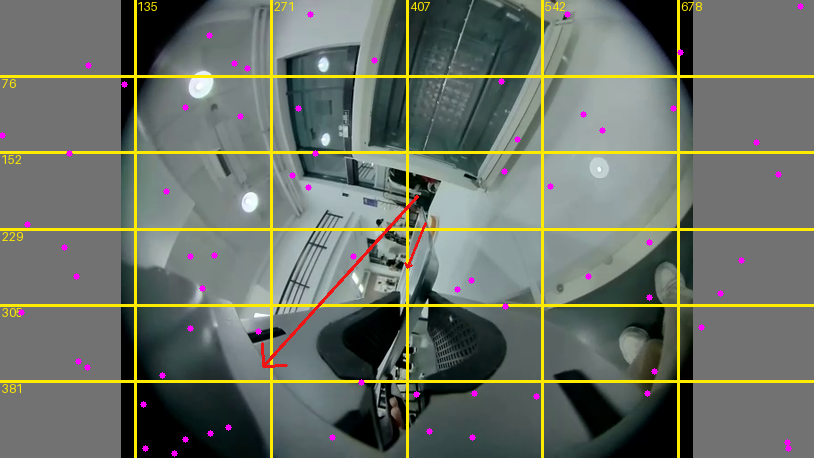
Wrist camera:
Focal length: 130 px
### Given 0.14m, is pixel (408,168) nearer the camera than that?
no

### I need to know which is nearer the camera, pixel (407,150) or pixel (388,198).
pixel (407,150)

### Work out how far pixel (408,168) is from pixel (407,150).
0.035m

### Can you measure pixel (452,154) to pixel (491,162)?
0.078m

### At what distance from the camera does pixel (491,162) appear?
0.194m

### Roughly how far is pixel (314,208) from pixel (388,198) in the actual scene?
2.949m

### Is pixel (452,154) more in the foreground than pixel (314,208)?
yes

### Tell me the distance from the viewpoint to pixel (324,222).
4.028m

